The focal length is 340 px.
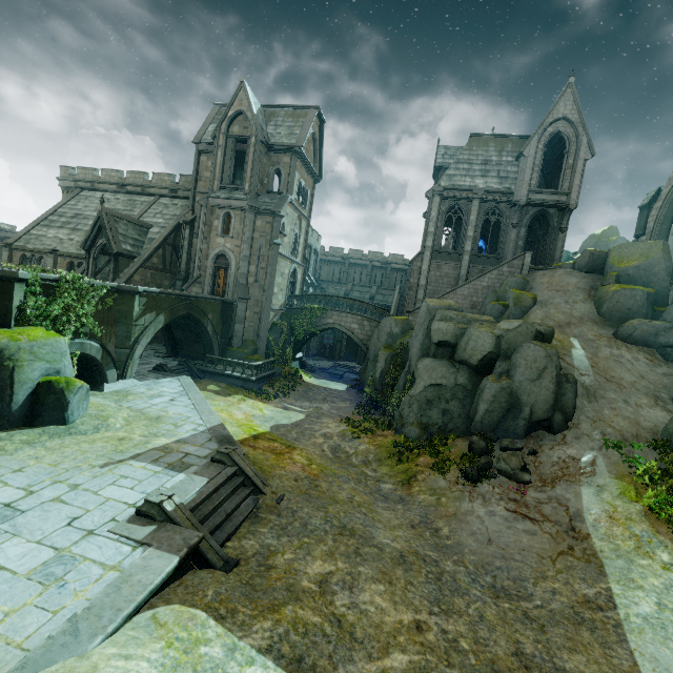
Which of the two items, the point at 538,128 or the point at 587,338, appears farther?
the point at 538,128

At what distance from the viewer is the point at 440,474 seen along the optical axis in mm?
13984

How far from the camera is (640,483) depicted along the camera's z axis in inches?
458

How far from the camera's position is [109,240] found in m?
24.8

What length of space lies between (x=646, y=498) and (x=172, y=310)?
22.4 m

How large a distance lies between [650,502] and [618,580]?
363 centimetres

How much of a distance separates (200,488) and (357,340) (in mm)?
21106

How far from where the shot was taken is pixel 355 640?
6.55 metres

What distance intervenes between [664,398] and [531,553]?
1098 cm

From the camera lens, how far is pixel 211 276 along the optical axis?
1089 inches

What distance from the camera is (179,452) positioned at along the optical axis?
10898 mm

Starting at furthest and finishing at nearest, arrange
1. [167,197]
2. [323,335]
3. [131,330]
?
1. [323,335]
2. [167,197]
3. [131,330]

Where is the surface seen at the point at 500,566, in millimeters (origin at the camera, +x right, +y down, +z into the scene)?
(4727, 6641, 9727)

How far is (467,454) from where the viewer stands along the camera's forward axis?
571 inches

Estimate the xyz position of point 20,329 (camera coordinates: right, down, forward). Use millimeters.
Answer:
(-10909, -236, 11617)

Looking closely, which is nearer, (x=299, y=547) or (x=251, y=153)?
(x=299, y=547)

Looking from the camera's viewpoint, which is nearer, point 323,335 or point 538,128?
point 538,128

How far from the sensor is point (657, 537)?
32.6ft

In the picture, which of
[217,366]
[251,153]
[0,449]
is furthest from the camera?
[251,153]

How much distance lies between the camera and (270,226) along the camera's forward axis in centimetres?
2692

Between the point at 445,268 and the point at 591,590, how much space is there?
25.1 meters

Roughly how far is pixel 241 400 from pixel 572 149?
3179cm

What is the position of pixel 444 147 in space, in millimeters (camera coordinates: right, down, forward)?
(11131, -19493, 34750)
